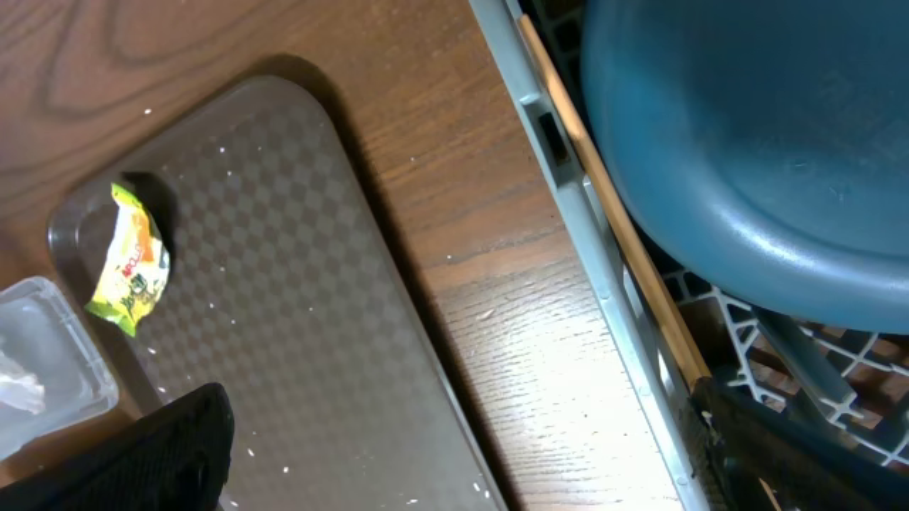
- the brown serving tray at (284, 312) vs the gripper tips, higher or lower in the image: higher
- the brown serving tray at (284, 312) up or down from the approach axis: down
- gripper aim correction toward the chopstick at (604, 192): right 5.6 cm; up 2.1 cm
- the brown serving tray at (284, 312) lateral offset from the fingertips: left 12.2 cm
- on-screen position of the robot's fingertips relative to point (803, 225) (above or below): below
